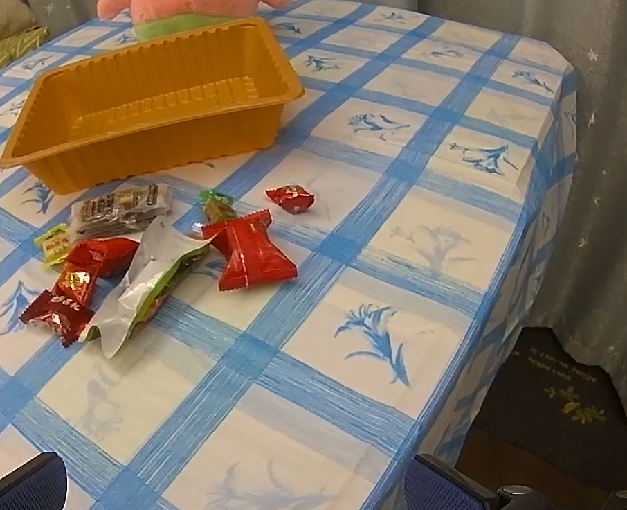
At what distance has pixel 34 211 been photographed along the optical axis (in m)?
0.44

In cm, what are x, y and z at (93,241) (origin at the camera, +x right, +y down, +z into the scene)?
(-15.8, -1.3, 35.4)

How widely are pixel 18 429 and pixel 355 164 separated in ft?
1.12

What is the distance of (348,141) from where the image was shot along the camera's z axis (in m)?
0.48

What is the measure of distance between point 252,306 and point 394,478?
14.8cm

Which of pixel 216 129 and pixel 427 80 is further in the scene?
pixel 427 80

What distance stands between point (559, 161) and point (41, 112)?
646 mm

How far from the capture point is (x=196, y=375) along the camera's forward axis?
11.96 inches

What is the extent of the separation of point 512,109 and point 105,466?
513 mm

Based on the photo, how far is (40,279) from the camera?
375 mm

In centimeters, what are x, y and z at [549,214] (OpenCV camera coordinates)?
(34.0, -6.7, 69.0)

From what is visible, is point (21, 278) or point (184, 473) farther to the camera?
point (21, 278)

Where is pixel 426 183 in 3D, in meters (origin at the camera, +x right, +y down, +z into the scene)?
(0.096, -0.061, 0.432)

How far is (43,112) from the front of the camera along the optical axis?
1.623ft

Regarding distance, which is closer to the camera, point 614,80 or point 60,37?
point 614,80

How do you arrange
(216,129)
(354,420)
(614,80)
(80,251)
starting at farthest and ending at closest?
(614,80), (216,129), (80,251), (354,420)

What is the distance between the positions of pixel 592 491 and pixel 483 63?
90.2cm

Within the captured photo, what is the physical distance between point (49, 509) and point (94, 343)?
24.2 centimetres

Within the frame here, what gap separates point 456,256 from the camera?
0.37 m

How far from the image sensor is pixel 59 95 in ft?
1.78

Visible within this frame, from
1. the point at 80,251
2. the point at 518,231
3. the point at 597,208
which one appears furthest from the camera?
the point at 597,208

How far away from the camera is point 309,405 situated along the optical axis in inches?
11.26

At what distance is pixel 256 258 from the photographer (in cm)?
34.2
